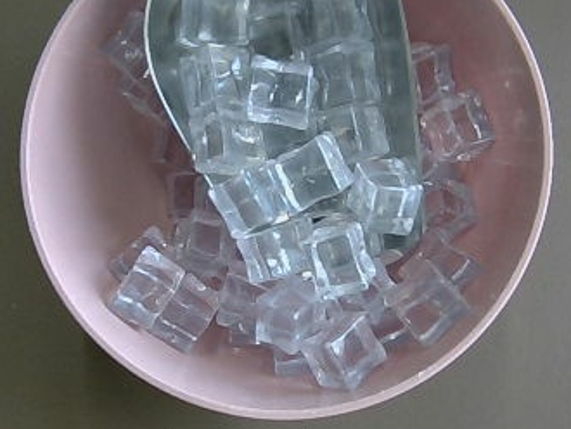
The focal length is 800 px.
depth to the pink bowl at 40,172 ... 313 mm
estimated depth of the point at 407,284 ... 319 mm
sensor-to-point at 487,377 distance ... 386 mm
Euclidean distance the pink bowl at 40,172 to the point at 139,11 ... 81 mm
Distance (the point at 407,284, the point at 303,12) ... 115 mm
the point at 139,11 distance to camera ... 340 mm
nearest to cam (the point at 433,402|the point at 303,12) ... the point at 303,12
